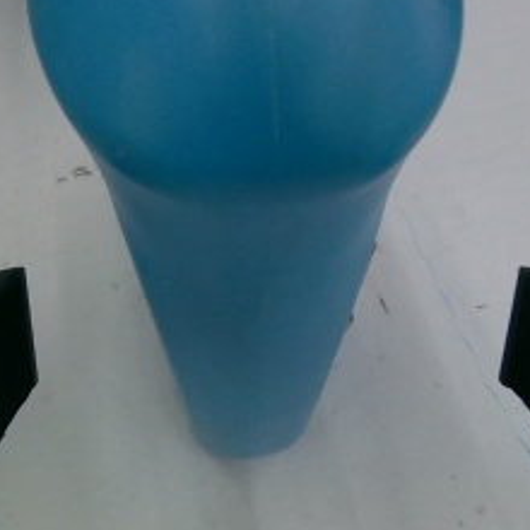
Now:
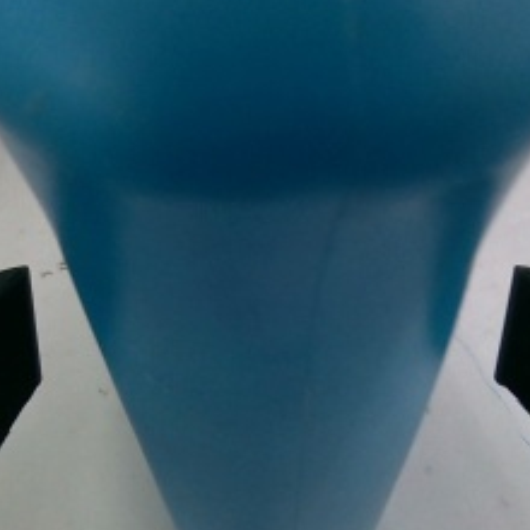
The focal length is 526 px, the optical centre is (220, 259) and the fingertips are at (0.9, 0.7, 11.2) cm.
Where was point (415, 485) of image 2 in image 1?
[369, 368]
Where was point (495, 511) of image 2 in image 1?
[429, 391]
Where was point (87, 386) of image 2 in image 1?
[103, 281]
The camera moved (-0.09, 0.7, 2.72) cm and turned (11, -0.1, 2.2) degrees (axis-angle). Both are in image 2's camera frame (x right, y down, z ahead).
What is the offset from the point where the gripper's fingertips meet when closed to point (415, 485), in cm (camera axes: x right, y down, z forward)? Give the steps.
Same point in image 1: (369, 368)
Lens distortion: small
Corrected for the turn = (369, 368) rotated by (-11, 0.1, -2.2) degrees = (385, 473)
Disparity in x = 385 - 415 = -30 px
Pixels from centre = 385 - 220 = 165 px
Depth = (focal length * move right - pixels from centre * move ahead) / disparity = (526 * (-0.09) - 165 * 2.72) / (-30) = (-47.34 - 448.8) / (-30) = -496.14 / (-30) = 16.5 cm
Right of the camera = (x - centre x) * depth / focal length = (415 - 220) * 16.5 / 526 = 6.1 cm
Down from the camera = (y - centre y) * depth / focal length = (485 - 259) * 16.5 / 526 = 7.1 cm
Offset = (right, down, depth) - fingertips = (6.1, 7.1, 16.5) - (0.9, 0.7, 11.2) = (5.2, 6.4, 5.3) cm
Between the fingers? no
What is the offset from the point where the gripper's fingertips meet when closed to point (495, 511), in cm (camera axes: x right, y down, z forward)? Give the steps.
Same point in image 1: (429, 391)
Lens distortion: small
Corrected for the turn = (429, 391) rotated by (-11, 0.1, -2.2) degrees = (452, 496)
Disparity in x = 452 - 495 = -43 px
Pixels from centre = 452 - 220 = 232 px
Depth = (focal length * move right - pixels from centre * move ahead) / disparity = (526 * (-0.09) - 232 * 2.72) / (-43) = (-47.34 - 631.04) / (-43) = -678.38 / (-43) = 15.8 cm
Right of the camera = (x - centre x) * depth / focal length = (495 - 220) * 15.8 / 526 = 8.3 cm
Down from the camera = (y - centre y) * depth / focal length = (511 - 259) * 15.8 / 526 = 7.6 cm
Offset = (right, down, depth) - fingertips = (8.3, 7.6, 15.8) - (0.9, 0.7, 11.2) = (7.4, 6.9, 4.6) cm
Between the fingers? no
